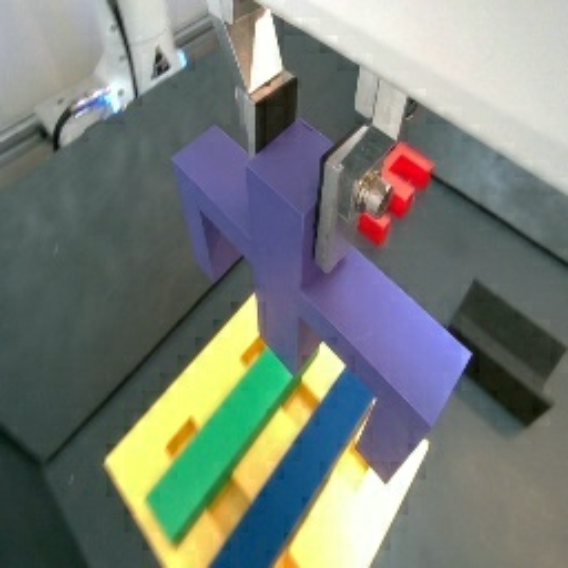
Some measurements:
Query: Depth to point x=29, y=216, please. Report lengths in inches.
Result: 14.6 in
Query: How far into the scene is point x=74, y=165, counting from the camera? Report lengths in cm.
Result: 39.3 cm
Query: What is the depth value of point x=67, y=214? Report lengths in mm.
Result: 390 mm
